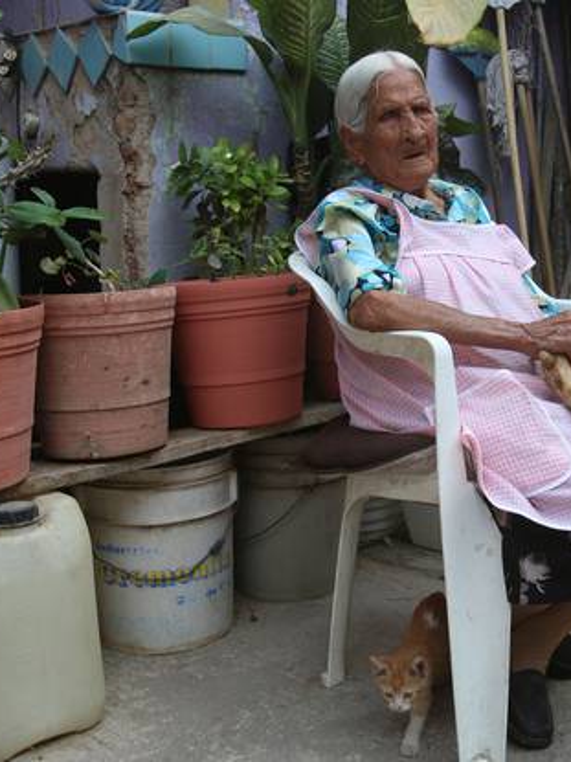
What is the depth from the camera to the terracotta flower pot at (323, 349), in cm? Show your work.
Opposite edges: (315, 297), (325, 400)
Physical size parallel to the image plane ~ 27.4 cm
Size in pixels = sqrt((325 - 315)**2 + (400 - 297)**2) = 103 px
Focal length ~ 1030 px
Distance from the camera = focal length * physical size / size in pixels = 1030 * 27.4 / 103 = 274.0 cm
